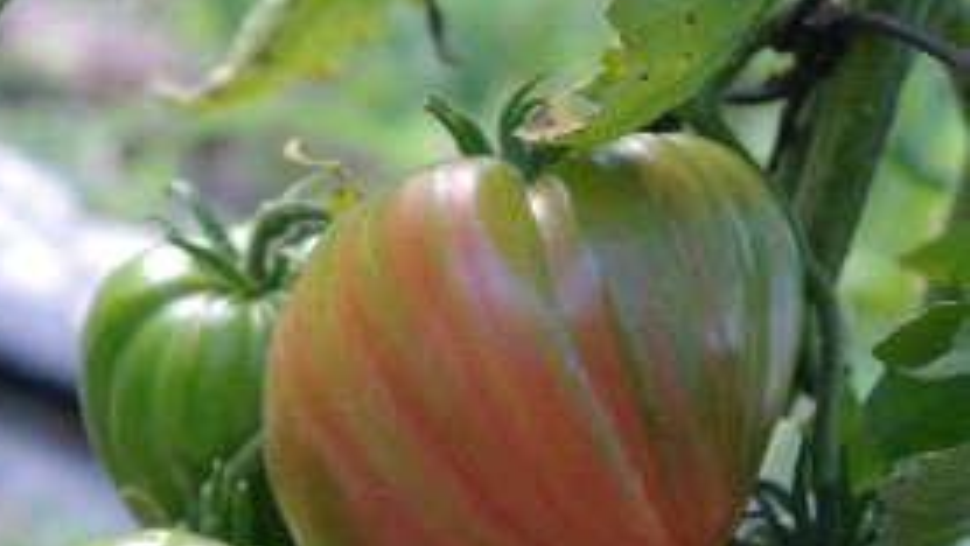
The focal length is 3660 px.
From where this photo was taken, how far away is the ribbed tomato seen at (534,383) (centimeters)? 53.5
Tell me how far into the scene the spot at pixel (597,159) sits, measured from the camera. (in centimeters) 55.0
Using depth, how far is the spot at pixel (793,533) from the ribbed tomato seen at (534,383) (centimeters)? 8.1
